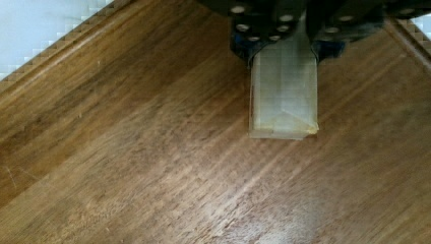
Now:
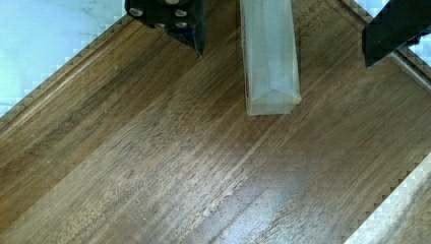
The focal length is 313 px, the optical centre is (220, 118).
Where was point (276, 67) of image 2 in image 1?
[292, 85]
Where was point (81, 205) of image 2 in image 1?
[41, 227]
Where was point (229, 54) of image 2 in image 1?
[236, 59]
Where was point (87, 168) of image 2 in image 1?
[52, 182]
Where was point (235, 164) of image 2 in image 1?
[229, 197]
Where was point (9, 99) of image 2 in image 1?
out of view
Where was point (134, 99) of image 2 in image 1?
[116, 103]
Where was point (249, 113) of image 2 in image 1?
[252, 136]
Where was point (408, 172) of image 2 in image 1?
out of view
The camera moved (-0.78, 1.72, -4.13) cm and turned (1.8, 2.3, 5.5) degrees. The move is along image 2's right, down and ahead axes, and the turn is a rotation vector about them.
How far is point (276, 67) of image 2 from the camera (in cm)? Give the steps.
Same point in image 1: (292, 85)
Lens distortion: small
Corrected for the turn = (292, 85) rotated by (-1.8, -2.3, -5.5) degrees = (276, 89)
Disparity in y = 89 − 67 = 22 px
Pixels from centre = 89 − 118 = -29 px
Depth = (focal length × move down − pixels from centre × move ahead) ÷ disparity = (313 × 1.72 − (-29) × (-4.13)) ÷ 22 = (538.36 − 119.77) ÷ 22 = 418.59 ÷ 22 = 19.0 cm
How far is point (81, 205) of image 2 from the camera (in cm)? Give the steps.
Same point in image 1: (41, 227)
Lens distortion: small
Corrected for the turn = (41, 227) rotated by (-1.8, -2.3, -5.5) degrees = (34, 259)
Disparity in y = 259 − 205 = 54 px
Pixels from centre = 259 − 118 = 141 px
Depth = (focal length × move down − pixels from centre × move ahead) ÷ disparity = (313 × 1.72 − 141 × (-4.13)) ÷ 54 = (538.36 − (-582.33)) ÷ 54 = 1120.69 ÷ 54 = 20.8 cm
